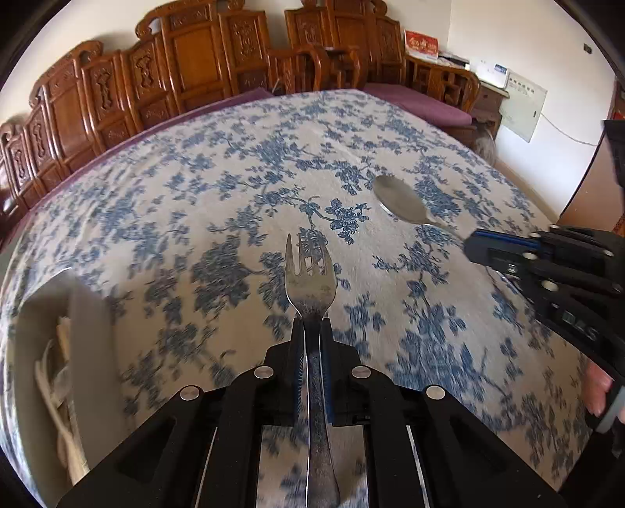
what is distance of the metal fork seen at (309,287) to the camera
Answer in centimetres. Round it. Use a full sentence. Along the camera's viewing axis, the metal fork seen at (309,287) is 14 cm out.
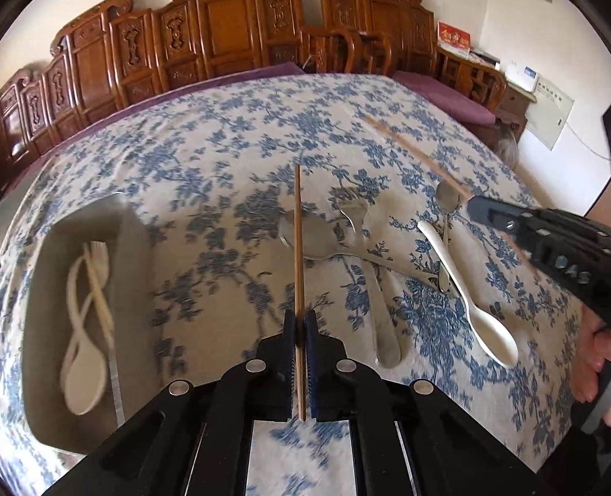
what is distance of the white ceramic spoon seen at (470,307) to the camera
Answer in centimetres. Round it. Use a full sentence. Along the camera's viewing axis, the white ceramic spoon seen at (470,307) is 17 cm out.
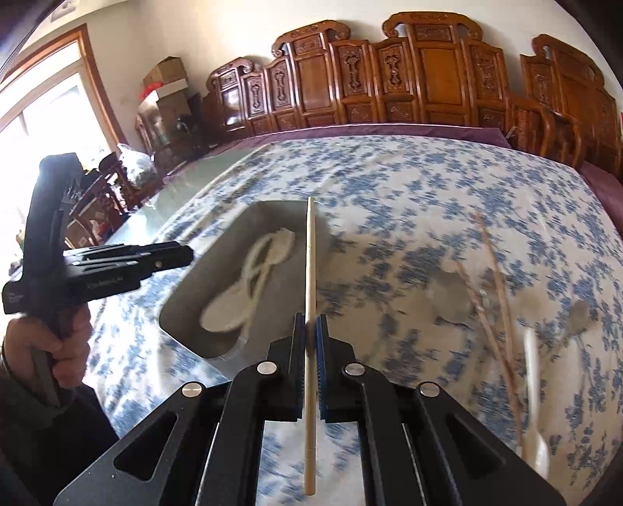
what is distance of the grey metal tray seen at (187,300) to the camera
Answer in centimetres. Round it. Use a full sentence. Along the camera's viewing axis, the grey metal tray seen at (187,300) is 25 cm out.
